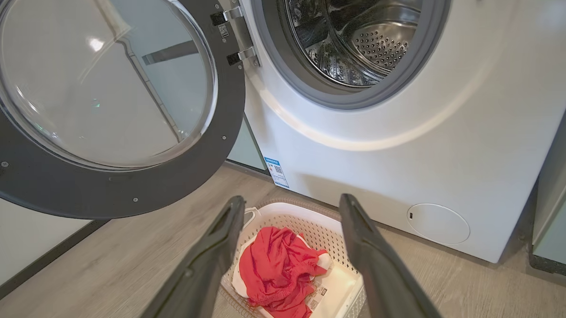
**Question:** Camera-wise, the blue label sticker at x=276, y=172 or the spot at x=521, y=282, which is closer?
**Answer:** The spot at x=521, y=282 sits closer.

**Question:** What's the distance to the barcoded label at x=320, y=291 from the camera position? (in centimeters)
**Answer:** That's 47.3 cm.

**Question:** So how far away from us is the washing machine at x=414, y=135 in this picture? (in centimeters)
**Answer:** 36.9 cm.

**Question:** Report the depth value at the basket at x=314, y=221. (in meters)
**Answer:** Somewhere near 0.504 m.

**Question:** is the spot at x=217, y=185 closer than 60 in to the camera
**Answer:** Yep

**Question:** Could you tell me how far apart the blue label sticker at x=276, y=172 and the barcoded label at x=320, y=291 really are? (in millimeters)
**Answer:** Looks like 369 mm.

